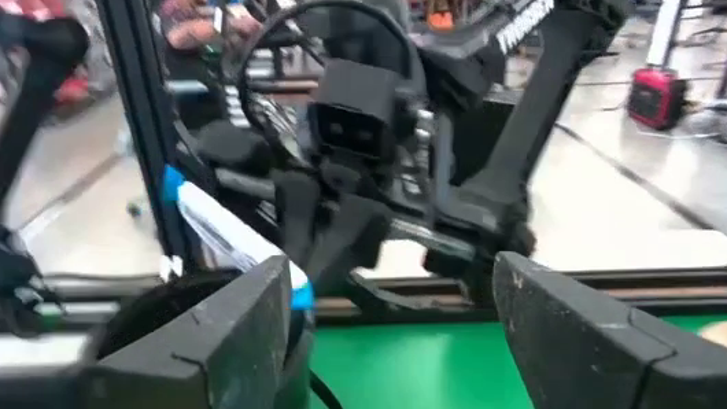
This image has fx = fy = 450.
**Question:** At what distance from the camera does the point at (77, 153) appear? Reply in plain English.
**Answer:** The photo places the point at (77, 153) at a depth of 345.9 cm.

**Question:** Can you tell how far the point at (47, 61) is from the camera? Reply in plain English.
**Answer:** From where the picture was taken, the point at (47, 61) is about 50.4 cm away.

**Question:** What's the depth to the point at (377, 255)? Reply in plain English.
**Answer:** The point at (377, 255) has a depth from the camera of 26.6 cm.

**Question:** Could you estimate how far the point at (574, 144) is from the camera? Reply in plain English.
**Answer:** The camera is separated from the point at (574, 144) by 331.8 cm.

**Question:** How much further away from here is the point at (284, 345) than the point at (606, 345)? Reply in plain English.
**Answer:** From the camera, the point at (284, 345) is more distant than the point at (606, 345) by 3.3 cm.

